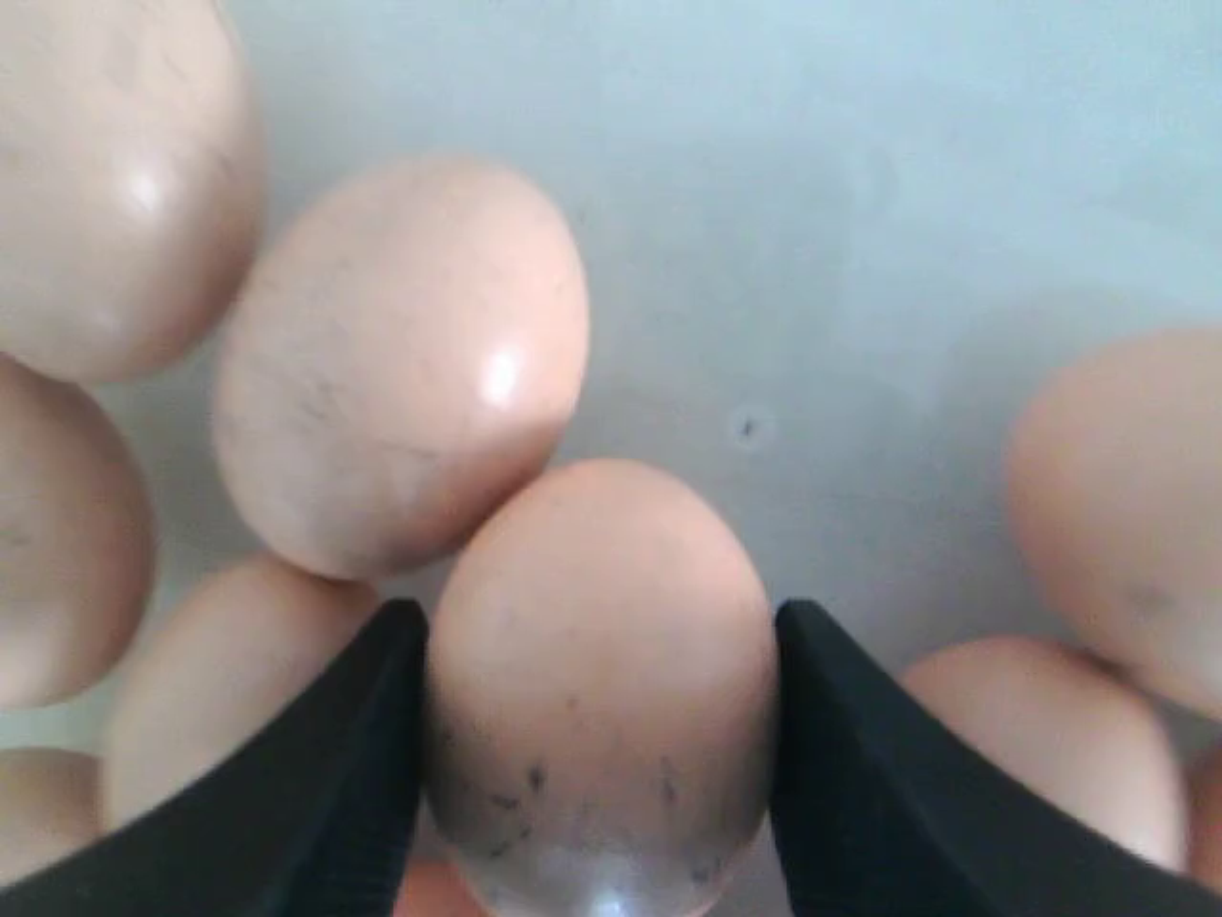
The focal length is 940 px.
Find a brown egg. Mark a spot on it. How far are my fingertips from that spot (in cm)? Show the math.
Where the fingertips would meet: at (603, 669), depth ~ 12.0 cm
Brown egg: at (405, 348), depth ~ 10.2 cm
Ahead = object depth - fingertip depth = 10.2 - 12.0 = -1.8 cm
Right of the fingertips ~ -2.1 cm
Down from the fingertips ~ -4.0 cm
Total distance = sqrt(ahead**2 + right**2 + down**2) = sqrt((-1.8)**2 + (-2.1)**2 + (-4.0)**2) = 4.9 cm
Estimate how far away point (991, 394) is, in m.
0.141
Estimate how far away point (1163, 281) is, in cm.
13.4
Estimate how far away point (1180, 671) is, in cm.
10.3
